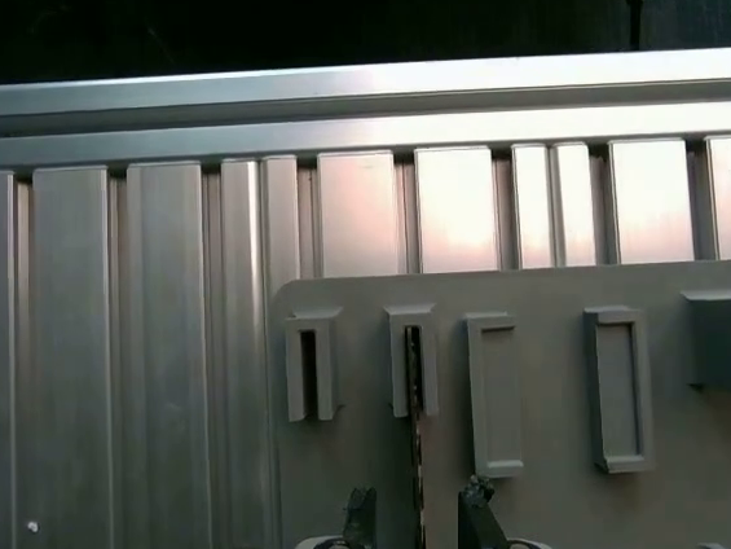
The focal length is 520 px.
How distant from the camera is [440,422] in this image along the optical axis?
0.197 meters

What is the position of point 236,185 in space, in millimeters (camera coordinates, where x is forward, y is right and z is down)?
(210, -52, -36)

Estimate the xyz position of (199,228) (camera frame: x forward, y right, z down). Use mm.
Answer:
(209, -67, -19)

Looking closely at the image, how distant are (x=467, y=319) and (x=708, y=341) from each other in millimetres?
89

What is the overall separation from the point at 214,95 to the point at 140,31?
1048 millimetres

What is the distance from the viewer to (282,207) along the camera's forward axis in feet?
0.685

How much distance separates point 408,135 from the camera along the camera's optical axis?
20.9cm

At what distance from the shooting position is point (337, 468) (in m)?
0.198

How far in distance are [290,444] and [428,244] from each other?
0.096 m

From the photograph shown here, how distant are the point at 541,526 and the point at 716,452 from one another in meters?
0.074

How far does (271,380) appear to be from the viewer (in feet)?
0.668

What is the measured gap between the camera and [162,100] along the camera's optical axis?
211mm

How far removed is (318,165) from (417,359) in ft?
0.287

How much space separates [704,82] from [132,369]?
10.26 inches

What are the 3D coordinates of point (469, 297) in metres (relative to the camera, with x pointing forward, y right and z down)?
(0.198, 0.040, 0.009)

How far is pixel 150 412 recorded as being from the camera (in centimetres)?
20.5

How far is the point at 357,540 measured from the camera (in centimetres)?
12.4

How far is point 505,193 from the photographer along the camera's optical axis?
20.9cm
